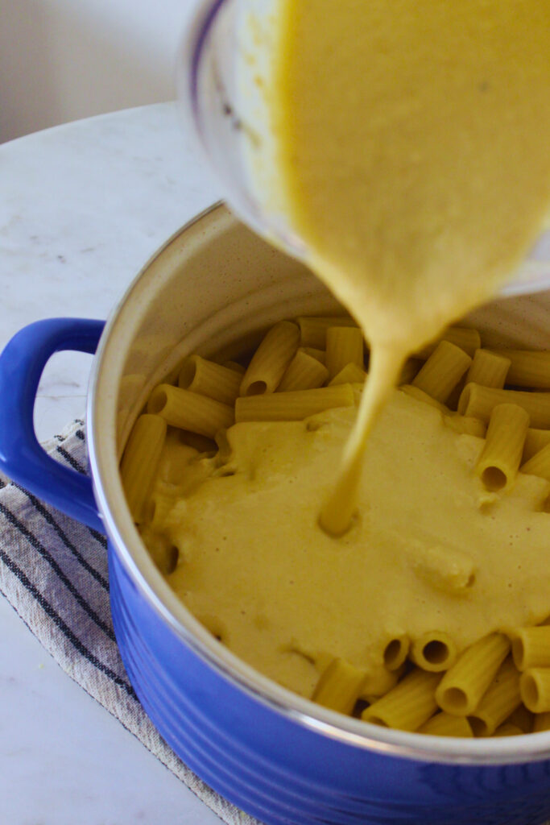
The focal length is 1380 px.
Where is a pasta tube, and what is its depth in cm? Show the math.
Position in the image: (293, 404)
Edge pixels: (235, 412), (353, 395)
Size in the image = sqrt((353 - 235)^2 + (412 - 395)^2) = 119 px
Real size ≈ 4.6 cm
Depth = focal length * real size / size in the image = 1380 * 4.6 / 119 = 53.3 cm
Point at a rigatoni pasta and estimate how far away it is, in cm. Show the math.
Position in the image: (503, 446)
Edge pixels: (492, 489), (513, 404)
Size in the image = sqrt((513 - 492)^2 + (489 - 404)^2) = 88 px
Real size ≈ 3.3 cm
Depth = focal length * real size / size in the image = 1380 * 3.3 / 88 = 51.8 cm
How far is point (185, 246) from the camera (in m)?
0.496
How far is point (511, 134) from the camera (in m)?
0.461
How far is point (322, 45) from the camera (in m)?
0.448
